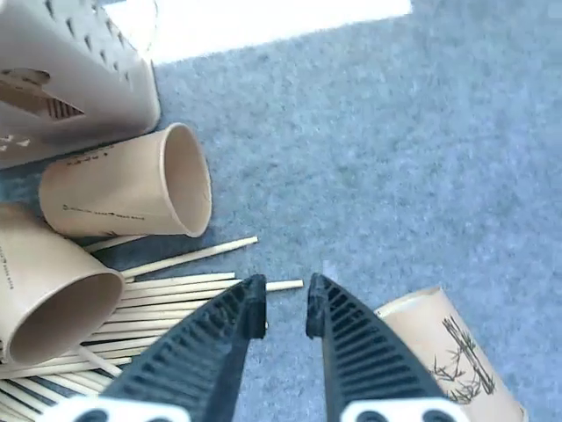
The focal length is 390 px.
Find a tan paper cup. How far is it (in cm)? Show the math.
Location: (145, 185)
Edges: (125, 141), (125, 234)
Size in pixels = 234 - 141 = 93 px
Real size ≈ 5.6 cm
Depth = focal length · real size / size in pixels = 390 · 5.6 / 93 = 23.5 cm
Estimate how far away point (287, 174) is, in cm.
29.2
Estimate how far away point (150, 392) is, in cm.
8.0
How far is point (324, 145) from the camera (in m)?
0.29
